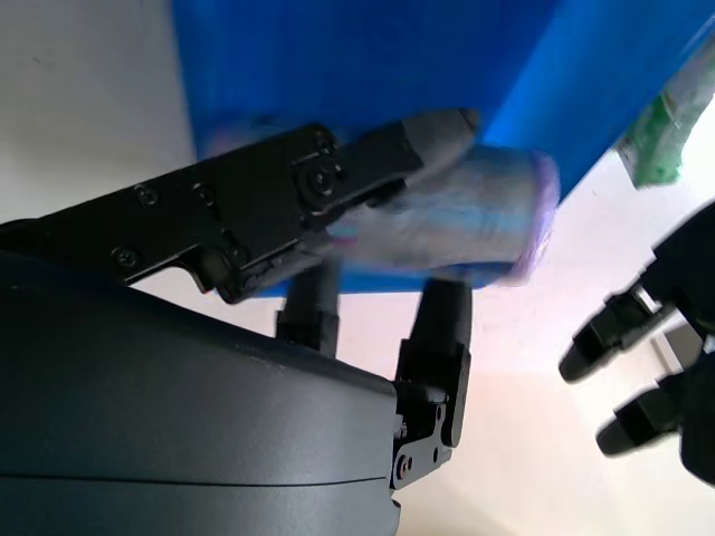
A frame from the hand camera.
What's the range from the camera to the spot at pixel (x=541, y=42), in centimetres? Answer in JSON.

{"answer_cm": 20.9}

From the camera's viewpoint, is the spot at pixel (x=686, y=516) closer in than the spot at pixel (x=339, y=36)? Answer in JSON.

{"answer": false}

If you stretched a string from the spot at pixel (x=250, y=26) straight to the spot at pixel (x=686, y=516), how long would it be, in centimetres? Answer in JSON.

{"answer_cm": 116.6}

